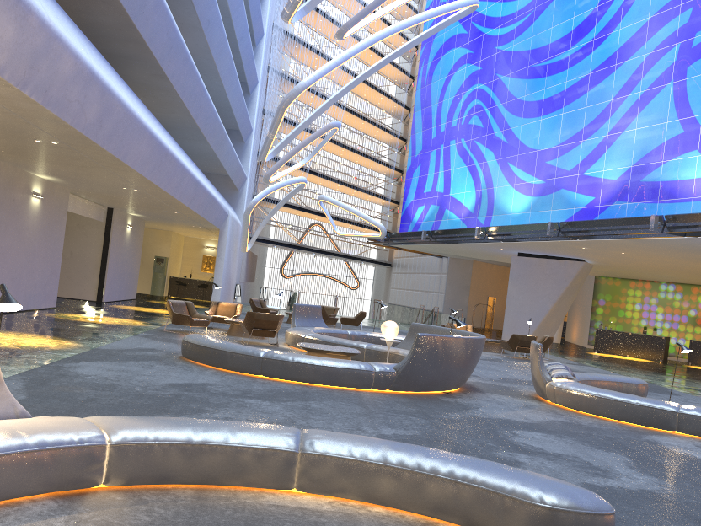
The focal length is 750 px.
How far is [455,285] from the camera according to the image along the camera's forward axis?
47396 mm

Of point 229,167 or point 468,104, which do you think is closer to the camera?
point 229,167

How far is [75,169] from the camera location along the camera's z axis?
53.9 ft

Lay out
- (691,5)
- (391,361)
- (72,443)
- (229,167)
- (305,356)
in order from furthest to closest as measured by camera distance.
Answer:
(229,167) > (691,5) > (391,361) > (305,356) > (72,443)

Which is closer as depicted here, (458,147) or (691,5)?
(691,5)

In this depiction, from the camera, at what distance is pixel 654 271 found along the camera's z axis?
34178mm

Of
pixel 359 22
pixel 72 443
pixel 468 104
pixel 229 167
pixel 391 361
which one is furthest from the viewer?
pixel 468 104

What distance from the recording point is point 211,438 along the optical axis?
17.2 ft

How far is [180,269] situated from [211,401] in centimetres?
3558

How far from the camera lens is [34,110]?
1010 centimetres

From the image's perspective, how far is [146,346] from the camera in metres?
13.9

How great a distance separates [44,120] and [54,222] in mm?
10332

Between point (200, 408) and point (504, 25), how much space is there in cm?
3049

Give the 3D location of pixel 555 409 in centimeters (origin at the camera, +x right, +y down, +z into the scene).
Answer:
(332, 237, 1218)

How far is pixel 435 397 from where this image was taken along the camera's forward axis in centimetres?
1180

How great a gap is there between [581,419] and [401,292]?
4618cm

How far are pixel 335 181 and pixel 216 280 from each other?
72.0ft

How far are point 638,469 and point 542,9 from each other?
27721 mm

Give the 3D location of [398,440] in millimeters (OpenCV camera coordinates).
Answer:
(507, 1893, 7950)

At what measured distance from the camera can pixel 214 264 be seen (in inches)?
1716

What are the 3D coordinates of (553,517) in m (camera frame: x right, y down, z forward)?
(1.26, 1.58, 4.67)

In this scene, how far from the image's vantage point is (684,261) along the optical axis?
2870 cm
